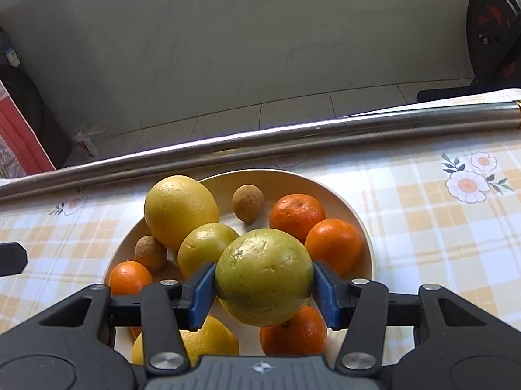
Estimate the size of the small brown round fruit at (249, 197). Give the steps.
Actual span ≈ 2.8 cm
Opposite edges: (237, 217), (257, 187)
Apparent span = √((257 - 237)² + (217 - 187)²) = 36 px
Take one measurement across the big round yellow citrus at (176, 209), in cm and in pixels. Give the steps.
Actual span ≈ 5.3 cm
Opposite edges: (150, 228), (206, 188)
Apparent span = √((206 - 150)² + (228 - 188)²) = 69 px
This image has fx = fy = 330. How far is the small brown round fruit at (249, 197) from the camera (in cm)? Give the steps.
Depth = focal length · actual span / apparent span = 330 · 2.8 / 36 = 25.7 cm
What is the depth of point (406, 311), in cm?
8.4
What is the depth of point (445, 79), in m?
1.201
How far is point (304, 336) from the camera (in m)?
0.157
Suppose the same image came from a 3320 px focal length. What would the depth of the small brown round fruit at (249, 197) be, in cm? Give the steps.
Depth = focal length · actual span / apparent span = 3320 · 2.8 / 36 = 258.2 cm
